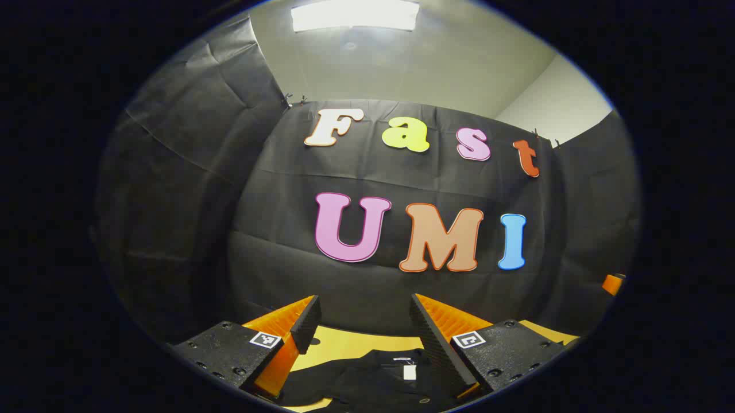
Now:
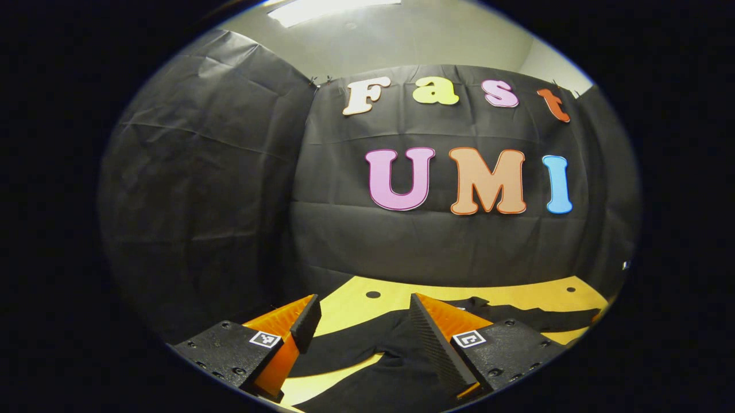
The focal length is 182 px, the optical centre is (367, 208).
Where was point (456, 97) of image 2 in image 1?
[426, 144]
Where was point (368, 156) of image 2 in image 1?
[320, 197]
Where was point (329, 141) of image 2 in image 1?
[282, 171]
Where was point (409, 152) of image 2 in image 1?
[363, 201]
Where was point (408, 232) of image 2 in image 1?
[350, 285]
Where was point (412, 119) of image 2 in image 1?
[374, 163]
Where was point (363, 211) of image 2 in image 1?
[305, 256]
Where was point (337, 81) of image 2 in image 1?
[310, 103]
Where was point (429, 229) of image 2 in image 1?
[372, 284]
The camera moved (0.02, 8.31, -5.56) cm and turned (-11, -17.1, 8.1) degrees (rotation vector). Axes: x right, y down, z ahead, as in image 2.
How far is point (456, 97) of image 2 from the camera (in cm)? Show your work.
Same point in image 1: (426, 144)
Lens distortion: too large to triangulate
Depth by eye ≈ 66.6 cm
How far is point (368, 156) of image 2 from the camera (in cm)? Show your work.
Same point in image 1: (320, 197)
Lens distortion: too large to triangulate
Depth by eye ≈ 78.9 cm
